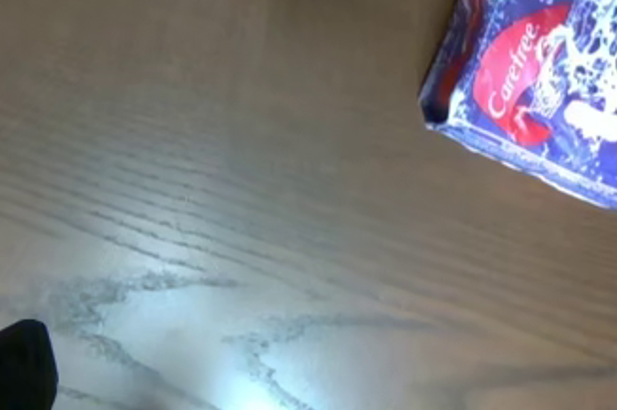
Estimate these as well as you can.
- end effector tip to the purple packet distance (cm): 20
